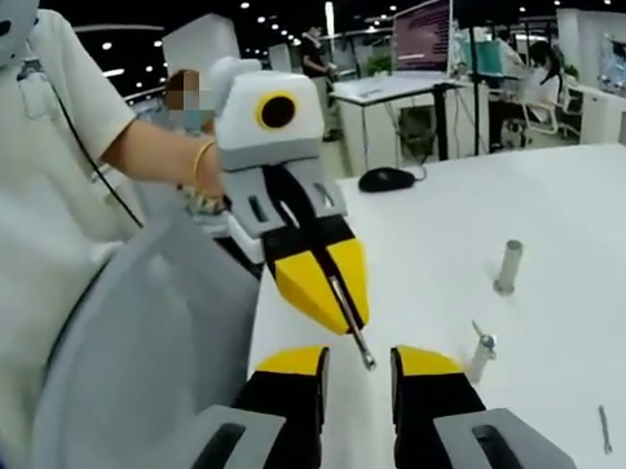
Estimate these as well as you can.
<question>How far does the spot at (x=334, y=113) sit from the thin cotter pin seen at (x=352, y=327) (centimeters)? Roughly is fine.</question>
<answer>Best guess: 376 centimeters.</answer>
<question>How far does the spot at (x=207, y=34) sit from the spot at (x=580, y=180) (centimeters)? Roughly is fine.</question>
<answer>Best guess: 490 centimeters.</answer>
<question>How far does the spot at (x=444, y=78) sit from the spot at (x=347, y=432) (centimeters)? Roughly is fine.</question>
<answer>Best guess: 72 centimeters.</answer>
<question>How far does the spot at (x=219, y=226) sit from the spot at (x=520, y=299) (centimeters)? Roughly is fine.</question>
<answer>Best guess: 87 centimeters.</answer>
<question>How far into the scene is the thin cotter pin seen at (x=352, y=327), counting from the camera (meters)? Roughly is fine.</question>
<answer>Its depth is about 0.13 meters.</answer>
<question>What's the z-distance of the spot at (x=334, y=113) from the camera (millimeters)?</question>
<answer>3471 millimeters or so.</answer>
